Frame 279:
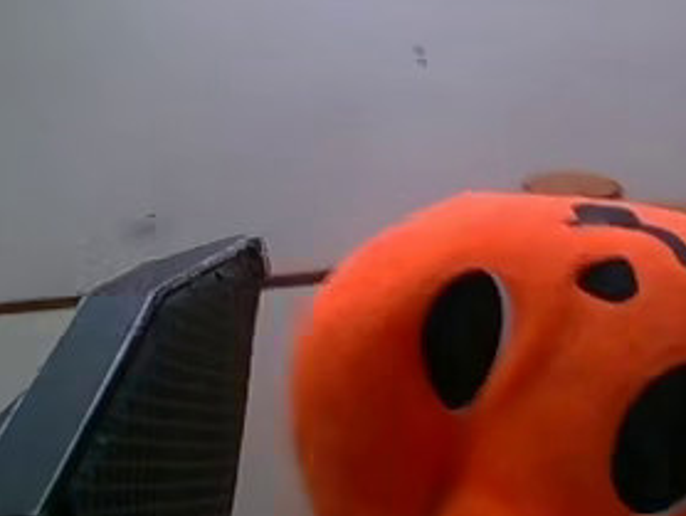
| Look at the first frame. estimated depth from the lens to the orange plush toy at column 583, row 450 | 13 cm |
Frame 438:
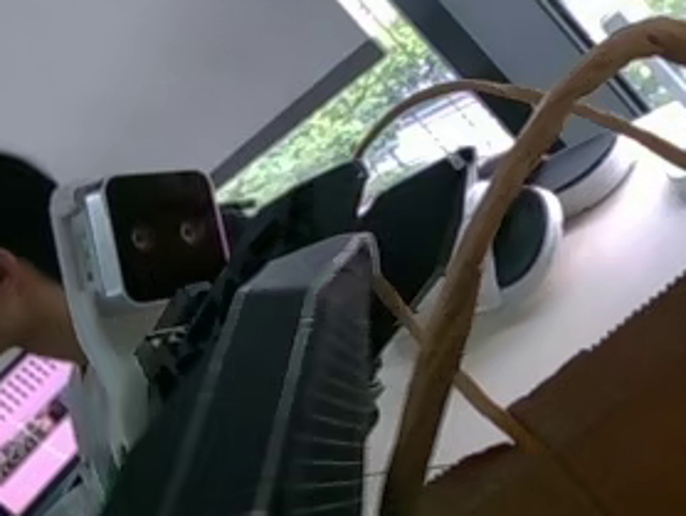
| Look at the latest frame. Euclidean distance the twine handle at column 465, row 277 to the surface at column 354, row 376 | 3 cm |
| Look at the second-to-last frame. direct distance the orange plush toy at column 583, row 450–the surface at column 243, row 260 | 5 cm |
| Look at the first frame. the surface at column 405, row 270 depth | 14 cm |
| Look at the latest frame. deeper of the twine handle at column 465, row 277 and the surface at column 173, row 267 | the surface at column 173, row 267 |
